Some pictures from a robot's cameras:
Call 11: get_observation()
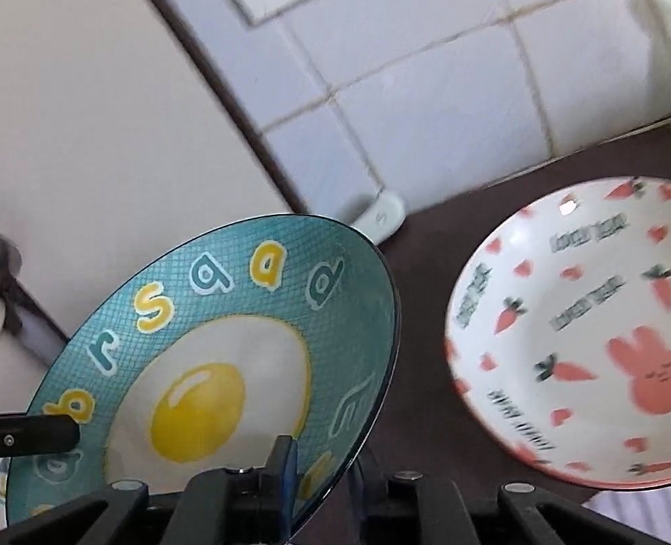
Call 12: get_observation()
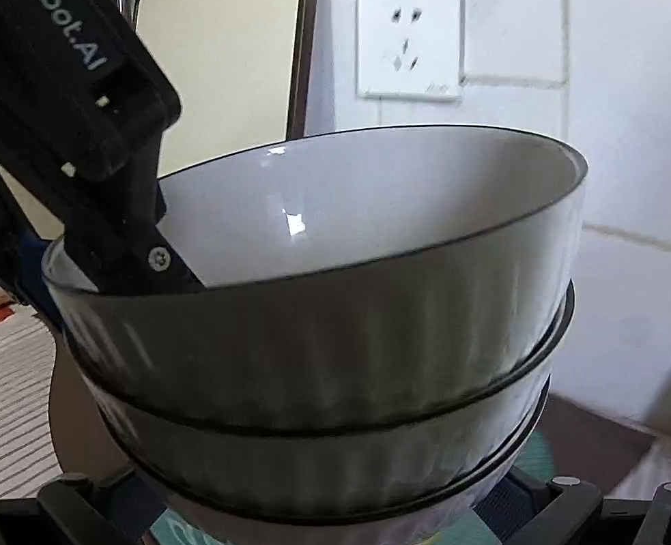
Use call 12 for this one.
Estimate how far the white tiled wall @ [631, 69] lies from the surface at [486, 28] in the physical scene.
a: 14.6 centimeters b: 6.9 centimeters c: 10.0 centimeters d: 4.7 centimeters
c: 10.0 centimeters
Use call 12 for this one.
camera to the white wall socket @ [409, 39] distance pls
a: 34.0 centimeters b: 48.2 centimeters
a: 34.0 centimeters
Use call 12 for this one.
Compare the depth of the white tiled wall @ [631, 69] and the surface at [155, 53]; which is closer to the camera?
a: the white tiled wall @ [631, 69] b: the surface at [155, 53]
a: the white tiled wall @ [631, 69]
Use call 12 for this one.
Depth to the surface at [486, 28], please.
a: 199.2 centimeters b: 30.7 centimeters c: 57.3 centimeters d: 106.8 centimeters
b: 30.7 centimeters
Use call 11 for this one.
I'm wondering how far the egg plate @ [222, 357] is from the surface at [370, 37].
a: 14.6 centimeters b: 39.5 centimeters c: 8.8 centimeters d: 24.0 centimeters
d: 24.0 centimeters
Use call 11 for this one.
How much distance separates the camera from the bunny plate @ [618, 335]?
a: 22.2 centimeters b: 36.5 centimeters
a: 22.2 centimeters
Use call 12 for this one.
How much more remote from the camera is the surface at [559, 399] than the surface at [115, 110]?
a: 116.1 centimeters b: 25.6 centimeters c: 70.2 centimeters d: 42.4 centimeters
b: 25.6 centimeters
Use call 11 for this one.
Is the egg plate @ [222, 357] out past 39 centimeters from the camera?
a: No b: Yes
a: No
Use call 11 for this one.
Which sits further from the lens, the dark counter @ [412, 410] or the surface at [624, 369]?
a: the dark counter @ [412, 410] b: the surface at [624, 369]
a: the dark counter @ [412, 410]
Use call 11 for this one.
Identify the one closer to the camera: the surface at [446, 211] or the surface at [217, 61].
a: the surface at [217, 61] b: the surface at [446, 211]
a: the surface at [217, 61]
